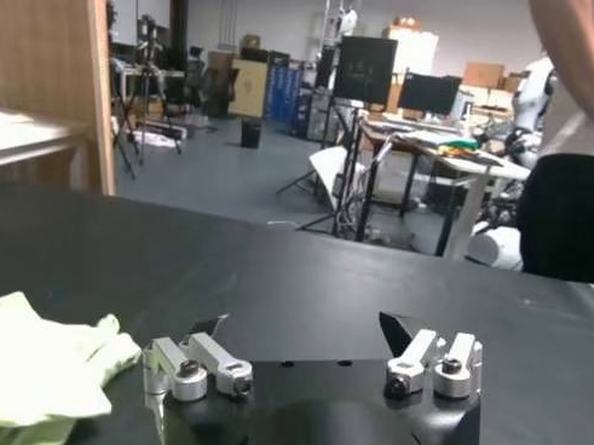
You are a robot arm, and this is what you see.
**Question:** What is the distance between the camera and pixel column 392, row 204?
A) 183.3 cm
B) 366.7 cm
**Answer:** B

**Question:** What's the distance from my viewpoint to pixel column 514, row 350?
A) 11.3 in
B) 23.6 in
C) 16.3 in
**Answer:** C

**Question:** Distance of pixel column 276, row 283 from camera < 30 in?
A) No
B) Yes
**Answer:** B

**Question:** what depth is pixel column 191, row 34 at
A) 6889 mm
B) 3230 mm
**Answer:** A

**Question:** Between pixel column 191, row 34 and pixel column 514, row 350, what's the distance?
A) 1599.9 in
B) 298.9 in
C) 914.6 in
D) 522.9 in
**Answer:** B

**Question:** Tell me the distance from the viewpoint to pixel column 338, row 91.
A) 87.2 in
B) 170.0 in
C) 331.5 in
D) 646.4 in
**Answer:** A

